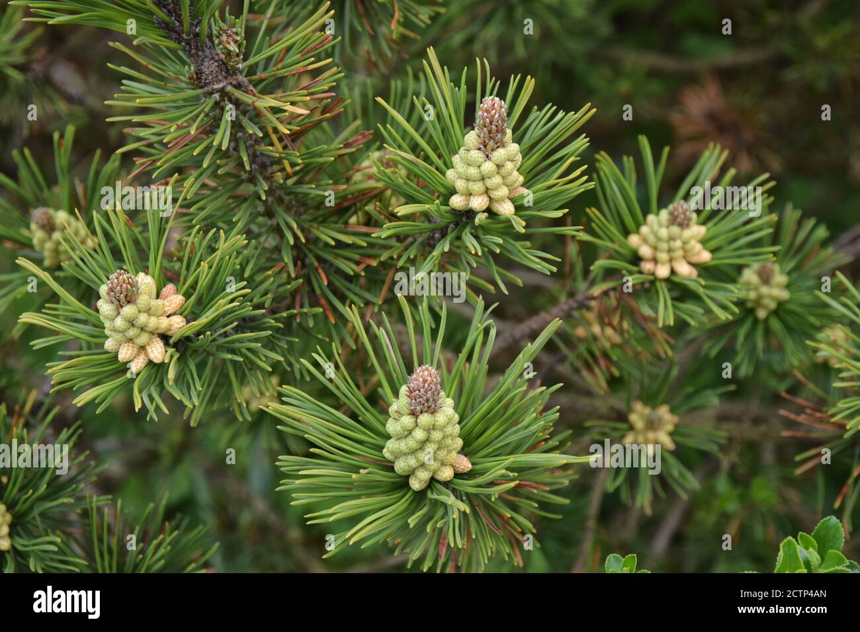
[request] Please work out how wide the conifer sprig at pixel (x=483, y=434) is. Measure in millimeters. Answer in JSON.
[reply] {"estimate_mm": 100}
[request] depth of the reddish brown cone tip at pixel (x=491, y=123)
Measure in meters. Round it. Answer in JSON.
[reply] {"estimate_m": 0.32}
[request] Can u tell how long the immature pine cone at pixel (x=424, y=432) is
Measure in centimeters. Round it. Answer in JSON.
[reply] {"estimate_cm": 3}
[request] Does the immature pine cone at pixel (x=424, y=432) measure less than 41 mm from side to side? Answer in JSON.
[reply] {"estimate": true}
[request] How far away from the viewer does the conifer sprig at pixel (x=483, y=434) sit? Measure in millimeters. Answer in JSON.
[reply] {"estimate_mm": 339}
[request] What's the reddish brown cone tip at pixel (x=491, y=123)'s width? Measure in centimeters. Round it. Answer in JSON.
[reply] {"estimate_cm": 1}
